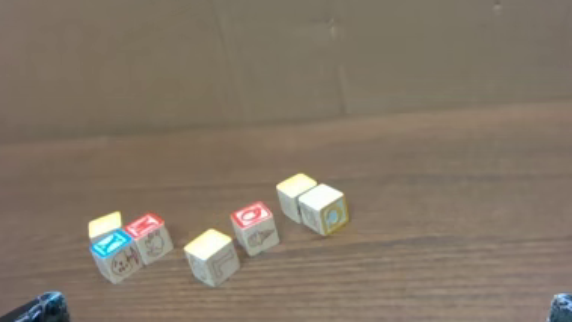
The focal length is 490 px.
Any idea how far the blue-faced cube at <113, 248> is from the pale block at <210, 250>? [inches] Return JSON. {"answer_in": 3.7}
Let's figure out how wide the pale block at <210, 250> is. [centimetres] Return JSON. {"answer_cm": 3.8}
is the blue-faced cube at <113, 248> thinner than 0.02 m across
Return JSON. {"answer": false}
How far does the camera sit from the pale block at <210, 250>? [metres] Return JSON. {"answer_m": 0.390}
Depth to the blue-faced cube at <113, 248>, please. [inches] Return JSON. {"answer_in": 16.5}
